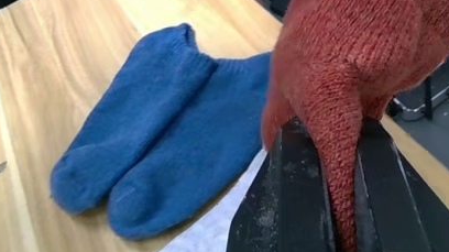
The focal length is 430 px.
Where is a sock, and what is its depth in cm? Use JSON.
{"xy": [163, 72], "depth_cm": 36.1}
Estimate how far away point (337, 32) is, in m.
0.081
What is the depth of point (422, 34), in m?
0.089
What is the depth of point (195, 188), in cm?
28.8
